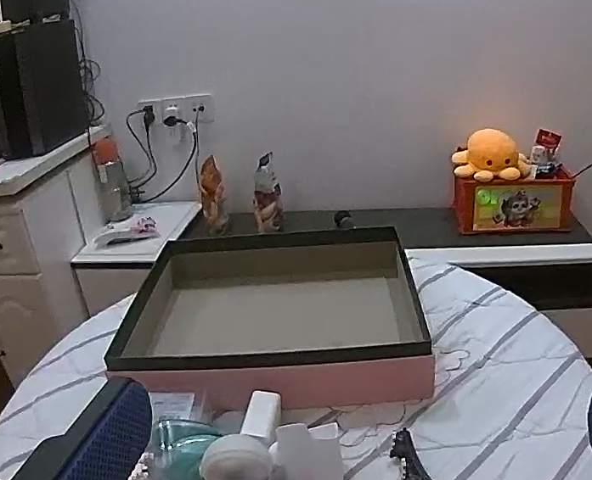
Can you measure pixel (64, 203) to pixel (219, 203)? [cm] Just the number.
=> 46
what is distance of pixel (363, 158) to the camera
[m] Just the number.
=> 1.58
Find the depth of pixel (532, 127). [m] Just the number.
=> 1.46
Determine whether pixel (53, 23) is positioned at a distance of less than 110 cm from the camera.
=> No
